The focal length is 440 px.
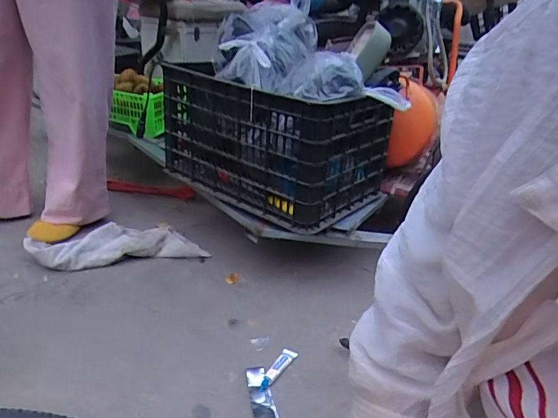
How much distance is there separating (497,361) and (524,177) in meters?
0.115

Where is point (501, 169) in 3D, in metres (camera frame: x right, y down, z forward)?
(0.114, -0.020, 0.225)

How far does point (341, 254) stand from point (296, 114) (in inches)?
18.79

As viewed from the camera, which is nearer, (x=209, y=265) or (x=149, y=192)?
(x=209, y=265)

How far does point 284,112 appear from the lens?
81.9 cm

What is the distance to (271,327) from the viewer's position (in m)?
0.881

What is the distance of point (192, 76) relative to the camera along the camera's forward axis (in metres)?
0.955

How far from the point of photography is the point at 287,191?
89.9cm

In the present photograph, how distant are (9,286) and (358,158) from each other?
803 mm

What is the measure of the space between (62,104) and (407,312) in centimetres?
90.7

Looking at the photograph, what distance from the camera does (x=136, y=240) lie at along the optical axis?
107.6cm

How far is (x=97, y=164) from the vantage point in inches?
44.34

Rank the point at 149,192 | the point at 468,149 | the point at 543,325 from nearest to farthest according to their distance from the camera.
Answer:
the point at 543,325
the point at 468,149
the point at 149,192

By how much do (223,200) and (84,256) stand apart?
13.74 inches

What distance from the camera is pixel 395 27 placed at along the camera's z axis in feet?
3.916

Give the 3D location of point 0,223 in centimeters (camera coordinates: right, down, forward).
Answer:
(-75.2, 3.8, 119.3)

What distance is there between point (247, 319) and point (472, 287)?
0.681m

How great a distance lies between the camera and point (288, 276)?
1.064 m

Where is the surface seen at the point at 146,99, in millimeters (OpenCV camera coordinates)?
(-414, -343, 1382)

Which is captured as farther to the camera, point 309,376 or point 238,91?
point 238,91

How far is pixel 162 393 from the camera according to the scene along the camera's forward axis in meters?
0.705

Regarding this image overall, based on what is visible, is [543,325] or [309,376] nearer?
[543,325]

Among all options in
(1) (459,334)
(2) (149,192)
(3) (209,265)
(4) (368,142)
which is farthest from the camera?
(2) (149,192)
